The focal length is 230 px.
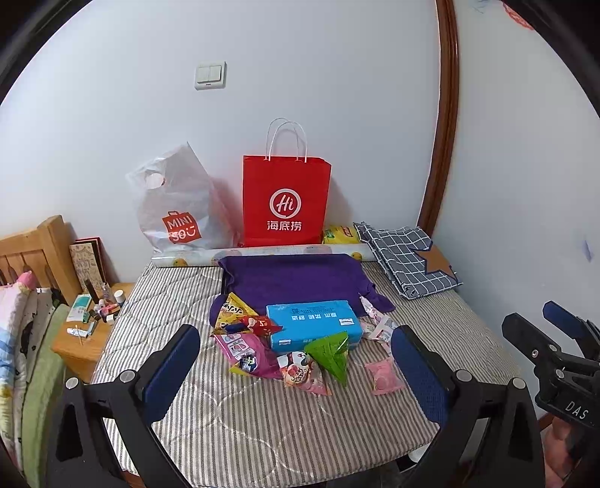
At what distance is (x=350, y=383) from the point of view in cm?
33.3

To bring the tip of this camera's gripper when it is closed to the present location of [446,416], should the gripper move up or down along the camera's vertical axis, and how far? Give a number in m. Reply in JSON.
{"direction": "down", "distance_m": 0.016}

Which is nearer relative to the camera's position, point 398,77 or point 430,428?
point 430,428

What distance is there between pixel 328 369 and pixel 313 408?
66mm

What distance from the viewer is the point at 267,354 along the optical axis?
32.0 centimetres

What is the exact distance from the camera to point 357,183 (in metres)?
0.727

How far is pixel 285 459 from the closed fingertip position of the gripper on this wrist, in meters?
0.240

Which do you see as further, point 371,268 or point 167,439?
point 371,268

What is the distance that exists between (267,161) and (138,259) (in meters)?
0.596

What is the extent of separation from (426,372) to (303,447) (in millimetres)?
268

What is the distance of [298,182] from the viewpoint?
1.900ft

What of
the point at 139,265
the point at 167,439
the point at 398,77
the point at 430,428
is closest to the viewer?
the point at 167,439

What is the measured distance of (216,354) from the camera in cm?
36.3

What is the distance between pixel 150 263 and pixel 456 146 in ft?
3.566

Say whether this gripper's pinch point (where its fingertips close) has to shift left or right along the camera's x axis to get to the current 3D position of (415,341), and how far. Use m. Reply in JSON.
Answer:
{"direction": "right", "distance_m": 0.053}

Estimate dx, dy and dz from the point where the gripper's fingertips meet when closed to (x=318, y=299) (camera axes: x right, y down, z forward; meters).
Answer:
(0.052, 0.051, 0.380)

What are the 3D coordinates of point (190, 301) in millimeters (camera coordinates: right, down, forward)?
(-234, 89, 472)

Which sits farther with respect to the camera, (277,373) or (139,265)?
(139,265)

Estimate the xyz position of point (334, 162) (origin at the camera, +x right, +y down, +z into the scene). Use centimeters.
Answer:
(12.2, -31.0, 67.5)

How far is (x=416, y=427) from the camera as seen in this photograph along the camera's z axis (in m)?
0.253

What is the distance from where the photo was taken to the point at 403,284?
21.29 inches

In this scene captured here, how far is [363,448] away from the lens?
0.759 feet

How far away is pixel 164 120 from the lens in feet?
1.638

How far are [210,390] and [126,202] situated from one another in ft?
2.159

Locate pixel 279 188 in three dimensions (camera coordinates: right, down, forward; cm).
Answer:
(-4.2, -19.0, 58.3)

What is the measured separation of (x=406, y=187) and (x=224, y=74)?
72.3cm

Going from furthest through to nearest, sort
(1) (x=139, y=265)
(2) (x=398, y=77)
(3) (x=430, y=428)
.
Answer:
(1) (x=139, y=265) → (2) (x=398, y=77) → (3) (x=430, y=428)
